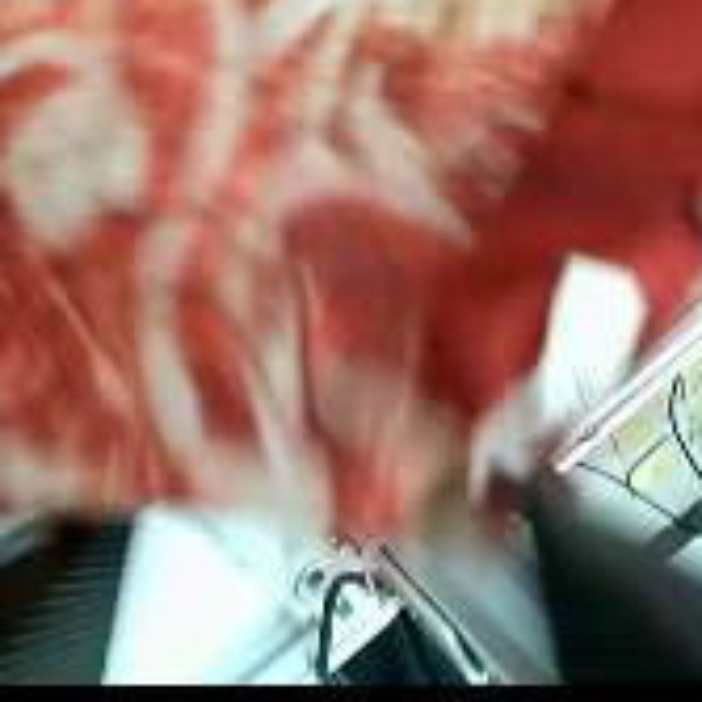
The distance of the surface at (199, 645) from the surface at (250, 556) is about 1.7in.
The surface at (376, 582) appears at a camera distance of 16.3in.
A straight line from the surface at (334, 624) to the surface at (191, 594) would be 3.0in long.
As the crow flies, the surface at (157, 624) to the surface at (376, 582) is 3.9in.
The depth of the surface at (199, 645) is 14.7in.
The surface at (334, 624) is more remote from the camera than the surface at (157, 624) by 2.1in.
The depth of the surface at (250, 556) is 14.3in.
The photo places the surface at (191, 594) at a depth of 14.2in.
